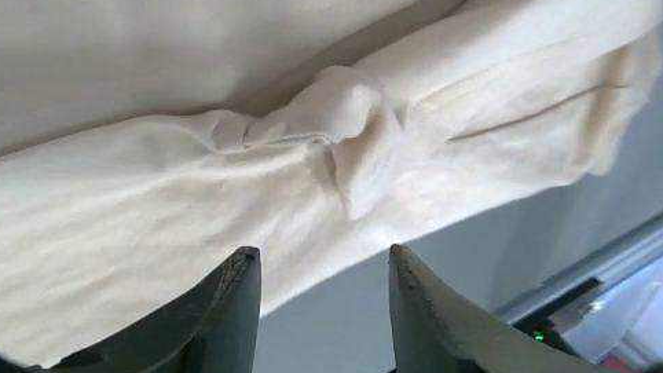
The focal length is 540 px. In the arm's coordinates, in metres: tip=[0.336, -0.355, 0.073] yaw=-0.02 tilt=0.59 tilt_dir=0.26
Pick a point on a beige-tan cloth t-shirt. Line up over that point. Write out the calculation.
Beige-tan cloth t-shirt: at (216, 24)
Where the gripper would land: (249, 172)
Error right in the picture: about -0.003 m
Error up in the picture: about 0.051 m
Picture right, in the arm's axes = (cos(yaw), sin(yaw)) = (cos(-0.02), sin(-0.02)) = (1.000, -0.020)
Picture up, in the arm's axes = (-sin(yaw), cos(yaw)) = (0.020, 1.000)
Move = error right * picture right + error up * picture up = -0.003 * (1.000, -0.020) + 0.051 * (0.020, 1.000) = (-0.002, 0.051) m
Target = tip + move = (0.336, -0.355) + (-0.002, 0.051) = (0.334, -0.304) m
Distance to move = sqrt((-0.002)^2 + 0.051^2) = 0.051 m
Lined up before the move (within 0.02 m)? 0.051 >= 0.02, so no
